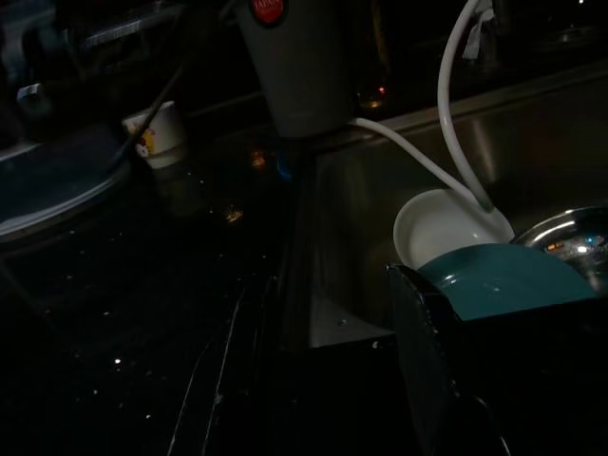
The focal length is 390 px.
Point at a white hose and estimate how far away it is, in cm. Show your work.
Position in the image: (372, 125)
Opposite edges: (358, 118), (469, 190)
Apparent size = √((469 − 358)² + (190 − 118)²) = 132 px
True size ≈ 15.7 cm
Distance = focal length × true size ÷ apparent size = 390 × 15.7 ÷ 132 = 46.4 cm
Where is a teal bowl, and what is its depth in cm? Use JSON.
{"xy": [488, 279], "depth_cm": 32.5}
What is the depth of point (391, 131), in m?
0.427
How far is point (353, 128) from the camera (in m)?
0.491
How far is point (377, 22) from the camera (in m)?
0.506
